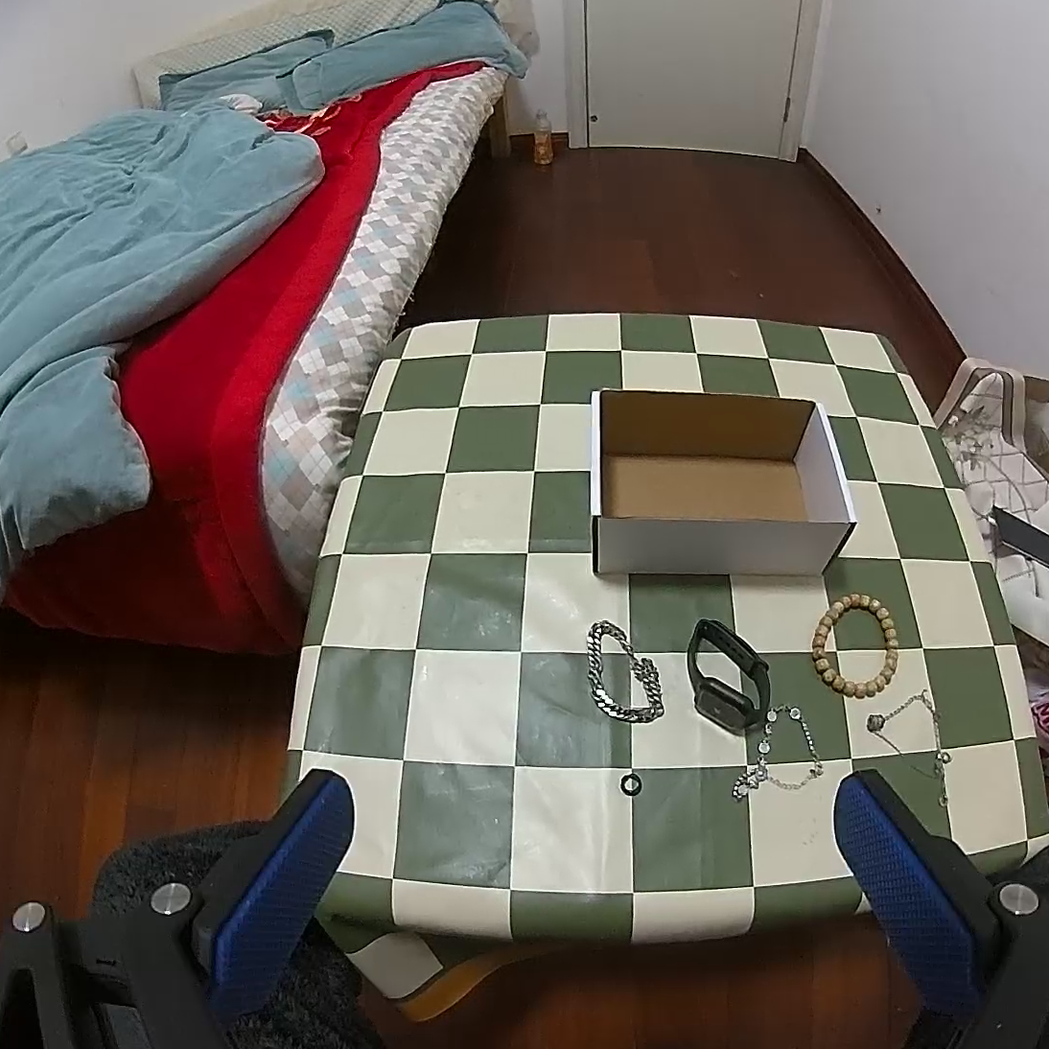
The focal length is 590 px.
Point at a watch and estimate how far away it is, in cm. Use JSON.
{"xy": [727, 706], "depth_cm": 35.0}
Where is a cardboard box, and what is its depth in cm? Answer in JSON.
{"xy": [700, 480], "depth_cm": 46.4}
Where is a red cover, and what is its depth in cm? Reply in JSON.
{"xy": [183, 568], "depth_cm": 53.6}
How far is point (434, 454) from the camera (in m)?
0.48
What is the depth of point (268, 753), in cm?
78.7
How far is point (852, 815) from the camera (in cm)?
10.1
